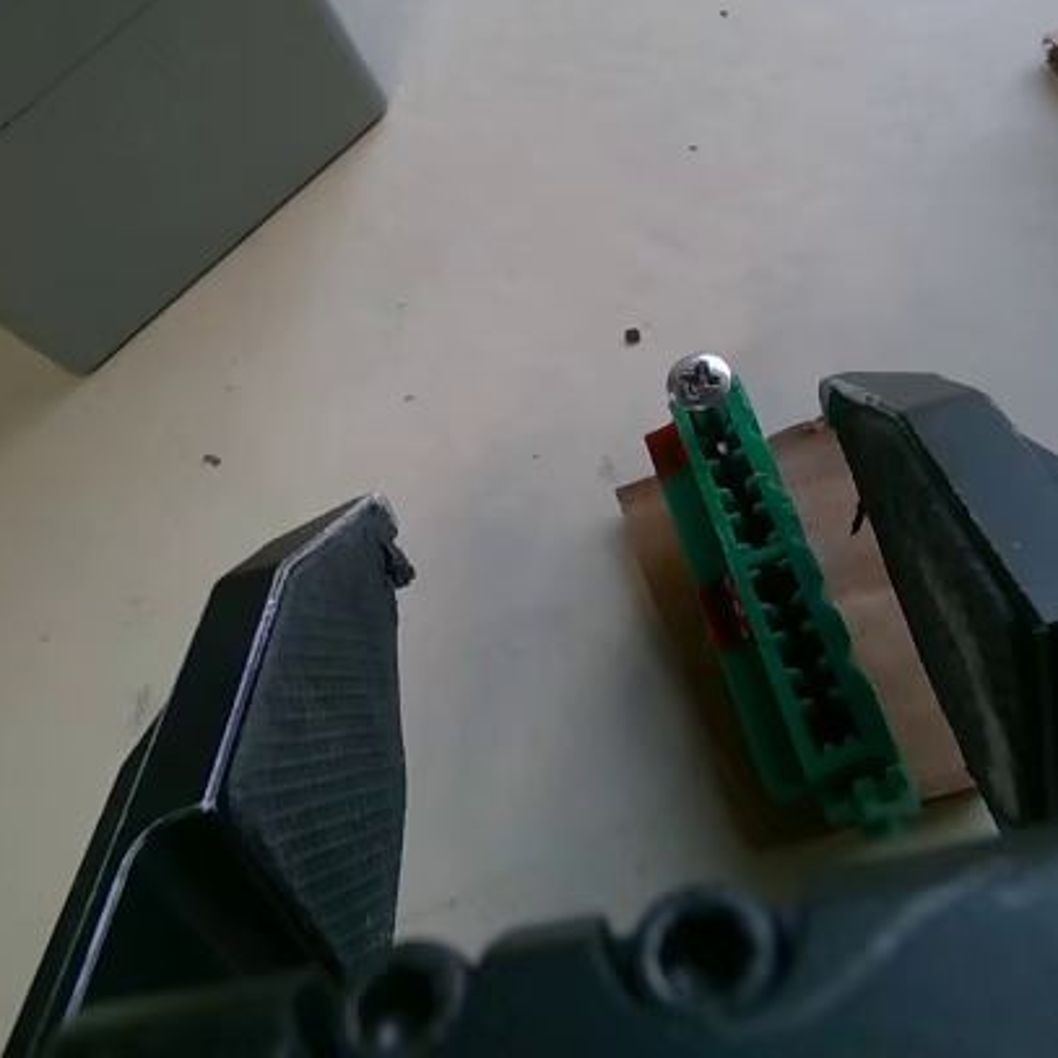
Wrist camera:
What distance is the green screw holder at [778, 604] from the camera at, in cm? 10.8
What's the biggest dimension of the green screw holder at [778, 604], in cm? 5.4
